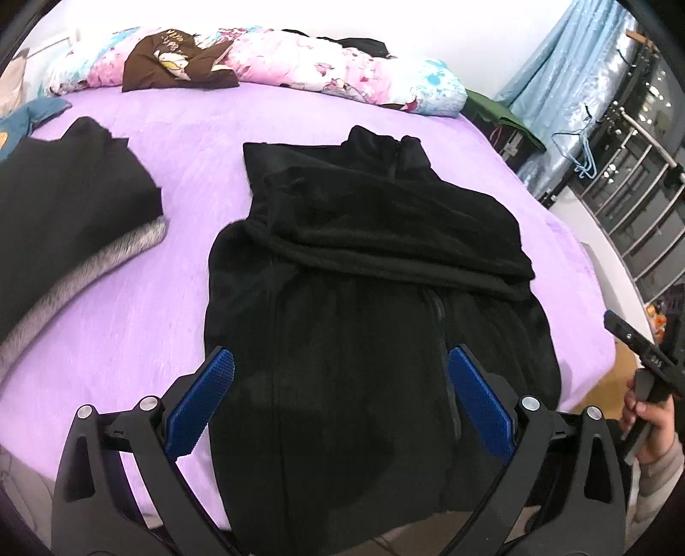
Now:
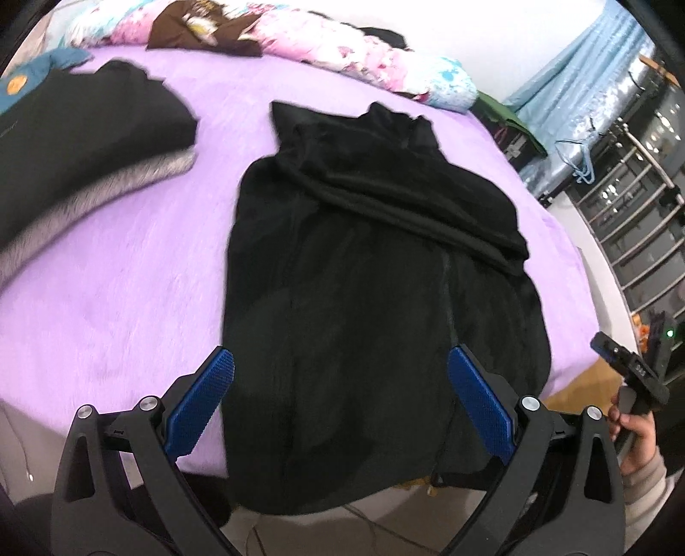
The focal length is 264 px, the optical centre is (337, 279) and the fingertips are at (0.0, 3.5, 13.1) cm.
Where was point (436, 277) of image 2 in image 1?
[431, 330]
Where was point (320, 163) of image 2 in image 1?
[292, 221]
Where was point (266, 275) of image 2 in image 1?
[246, 358]
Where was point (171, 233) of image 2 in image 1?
[151, 317]
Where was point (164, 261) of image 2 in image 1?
[148, 348]
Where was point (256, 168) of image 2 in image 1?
[224, 239]
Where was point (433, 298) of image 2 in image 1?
[429, 353]
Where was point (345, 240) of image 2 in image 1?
[327, 306]
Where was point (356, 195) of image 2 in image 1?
[336, 251]
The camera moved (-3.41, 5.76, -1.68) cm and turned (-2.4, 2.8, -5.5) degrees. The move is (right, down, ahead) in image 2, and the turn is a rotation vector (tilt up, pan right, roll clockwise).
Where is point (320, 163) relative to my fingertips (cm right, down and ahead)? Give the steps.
Same point in image 1: (292, 221)
Lens distortion: too large to triangulate
Depth ≈ 29.3 cm
Right of the camera ≈ -2.0 cm
Down from the camera ≈ -13.9 cm
From the fingertips = (right, down, depth) - fingertips = (-2.0, -13.9, 29.3) - (0.0, 3.5, 13.1) = (-2.0, -17.4, 16.2) cm
Is that point where the fingertips would close? no
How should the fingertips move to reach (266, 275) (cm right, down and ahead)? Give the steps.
Same point in image 1: (246, 358)
Lens distortion: too large to triangulate
Depth ≈ 23.5 cm
Right of the camera ≈ -6.5 cm
Down from the camera ≈ -0.4 cm
From the fingertips = (right, down, depth) - fingertips = (-6.5, -0.4, 23.5) - (0.0, 3.5, 13.1) = (-6.5, -3.9, 10.4) cm
Is that point where the fingertips would close? no
